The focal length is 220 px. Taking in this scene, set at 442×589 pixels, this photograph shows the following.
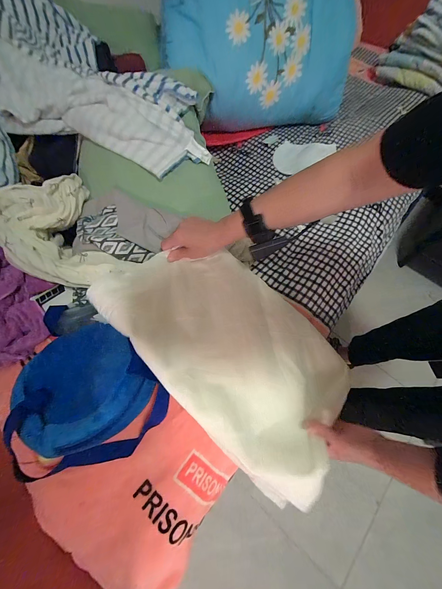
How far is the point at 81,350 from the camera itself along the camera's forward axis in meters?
0.391

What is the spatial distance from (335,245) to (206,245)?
1.288 feet

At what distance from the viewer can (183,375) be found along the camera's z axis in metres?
0.343

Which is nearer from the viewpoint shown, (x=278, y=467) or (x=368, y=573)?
(x=278, y=467)

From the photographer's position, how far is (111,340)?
371 millimetres

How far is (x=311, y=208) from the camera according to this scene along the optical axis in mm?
320

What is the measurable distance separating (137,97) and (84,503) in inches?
31.22

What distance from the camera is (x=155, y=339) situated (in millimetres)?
349

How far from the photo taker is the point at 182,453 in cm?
36.6

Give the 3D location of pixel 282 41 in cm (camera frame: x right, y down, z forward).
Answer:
(19.0, -78.9, 68.1)

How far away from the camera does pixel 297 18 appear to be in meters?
0.665

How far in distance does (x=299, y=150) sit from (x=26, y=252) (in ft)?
2.995

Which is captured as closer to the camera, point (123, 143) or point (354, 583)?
point (123, 143)

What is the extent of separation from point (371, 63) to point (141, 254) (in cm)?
151.2

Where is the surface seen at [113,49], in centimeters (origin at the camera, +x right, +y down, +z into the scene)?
(-49.6, -112.9, 100.6)

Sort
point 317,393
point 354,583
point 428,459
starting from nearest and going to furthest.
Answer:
point 428,459 → point 317,393 → point 354,583

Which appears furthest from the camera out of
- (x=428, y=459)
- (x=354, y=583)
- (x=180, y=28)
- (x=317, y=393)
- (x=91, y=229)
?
(x=354, y=583)

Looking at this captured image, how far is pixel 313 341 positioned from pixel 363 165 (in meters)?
0.321

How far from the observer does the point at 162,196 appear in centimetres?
51.1

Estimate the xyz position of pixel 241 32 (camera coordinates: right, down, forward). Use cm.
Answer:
(6.0, -78.4, 65.1)

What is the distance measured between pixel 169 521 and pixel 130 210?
1.856 feet

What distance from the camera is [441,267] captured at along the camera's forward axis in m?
1.102

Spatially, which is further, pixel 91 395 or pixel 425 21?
pixel 425 21
